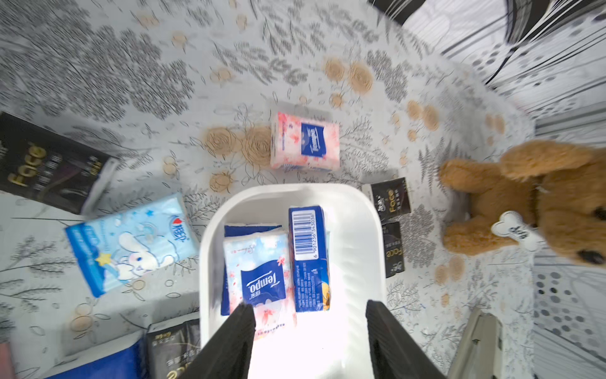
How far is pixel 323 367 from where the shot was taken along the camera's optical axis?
0.804 feet

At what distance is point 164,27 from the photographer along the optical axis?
0.662ft

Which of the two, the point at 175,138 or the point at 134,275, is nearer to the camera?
the point at 134,275

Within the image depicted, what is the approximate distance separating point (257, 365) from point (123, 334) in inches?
4.82

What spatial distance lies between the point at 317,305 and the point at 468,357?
356 millimetres

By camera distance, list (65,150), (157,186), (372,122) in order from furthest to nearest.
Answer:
1. (372,122)
2. (157,186)
3. (65,150)

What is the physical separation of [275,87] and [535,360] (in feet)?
2.525

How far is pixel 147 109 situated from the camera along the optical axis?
193 mm

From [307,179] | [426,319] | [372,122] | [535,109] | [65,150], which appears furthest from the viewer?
[535,109]

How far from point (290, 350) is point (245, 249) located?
5.53 inches

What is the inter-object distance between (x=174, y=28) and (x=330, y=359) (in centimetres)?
36.8

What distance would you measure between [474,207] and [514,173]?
11.4 cm

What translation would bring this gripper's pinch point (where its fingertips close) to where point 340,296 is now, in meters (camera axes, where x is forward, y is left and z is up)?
(0.162, -0.041, -0.068)

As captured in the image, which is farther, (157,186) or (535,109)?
(535,109)

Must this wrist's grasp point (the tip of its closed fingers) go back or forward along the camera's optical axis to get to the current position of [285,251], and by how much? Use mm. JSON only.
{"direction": "forward", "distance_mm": 78}

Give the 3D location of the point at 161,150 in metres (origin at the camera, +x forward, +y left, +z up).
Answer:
(0.195, 0.133, 0.034)

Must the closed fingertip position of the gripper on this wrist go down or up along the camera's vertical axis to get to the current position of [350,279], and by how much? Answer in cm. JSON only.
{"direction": "down", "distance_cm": 4.6}

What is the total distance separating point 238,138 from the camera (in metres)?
0.224

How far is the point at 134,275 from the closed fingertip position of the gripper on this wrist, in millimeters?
147

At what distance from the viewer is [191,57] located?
0.688 feet

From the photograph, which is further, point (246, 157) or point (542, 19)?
point (542, 19)

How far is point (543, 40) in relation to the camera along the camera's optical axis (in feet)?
1.124

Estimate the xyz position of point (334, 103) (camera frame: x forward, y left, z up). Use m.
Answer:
(0.276, -0.037, 0.106)

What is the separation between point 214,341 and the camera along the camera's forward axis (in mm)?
69

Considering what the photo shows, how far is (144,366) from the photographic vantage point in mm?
166

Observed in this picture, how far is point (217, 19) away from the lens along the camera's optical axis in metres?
0.222

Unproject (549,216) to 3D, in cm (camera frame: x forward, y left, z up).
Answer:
(24.2, -27.8, -2.7)
